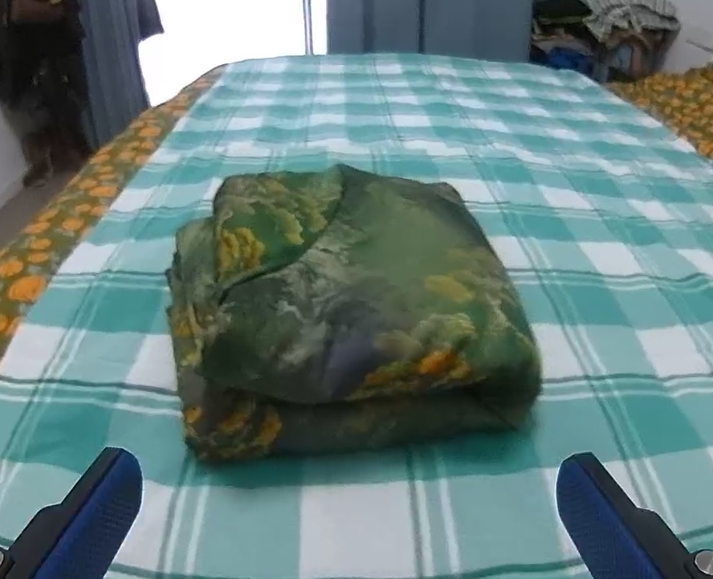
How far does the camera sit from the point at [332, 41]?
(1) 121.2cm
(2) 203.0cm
(2) 203.0cm
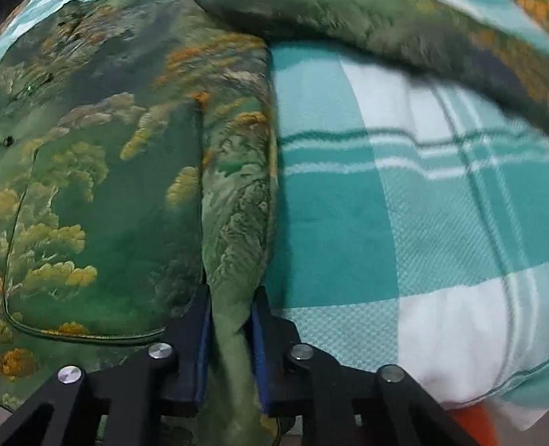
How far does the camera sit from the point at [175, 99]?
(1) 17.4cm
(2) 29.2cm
(1) 17.4cm
